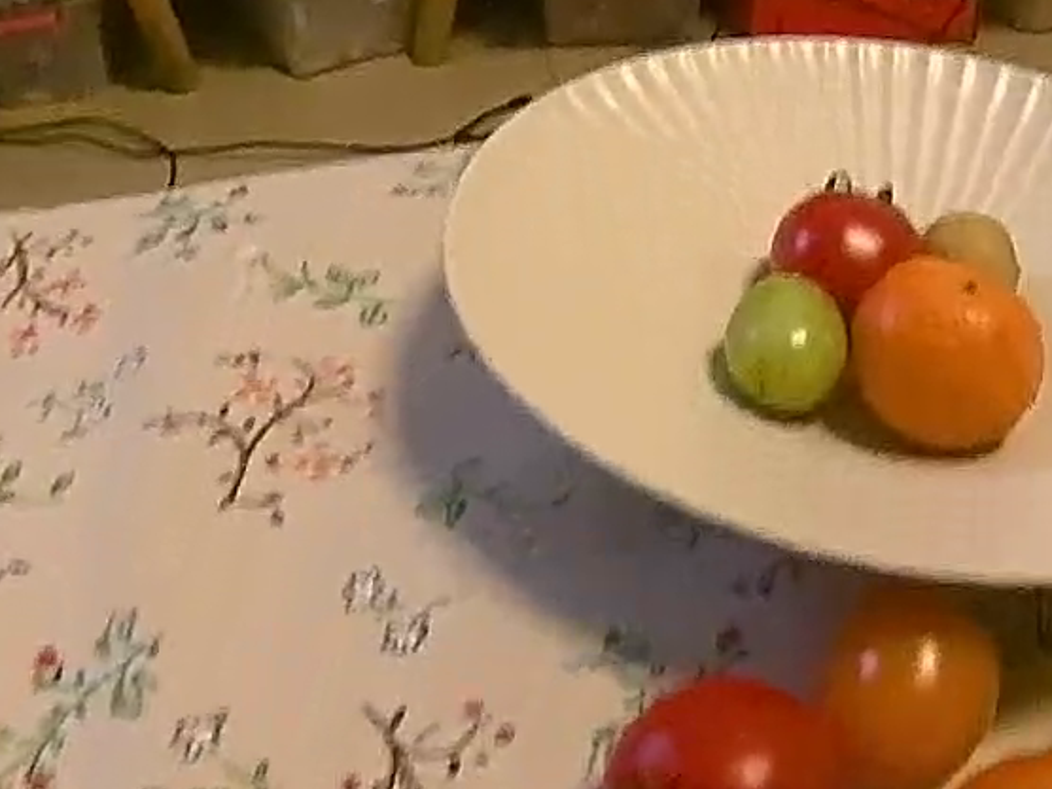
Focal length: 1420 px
(1) Getting the red tomato at (725, 772) to the small orange at (946, 352) means moving it which way on screen, right or left?
Solution: Right
(2) If the red tomato at (725, 772) is your reference, is the small orange at (946, 352) up or down in this image?
Solution: Up
(3) Quick check: is the small orange at (946, 352) narrow enough for fingers that open to 3 centimeters?
Solution: No
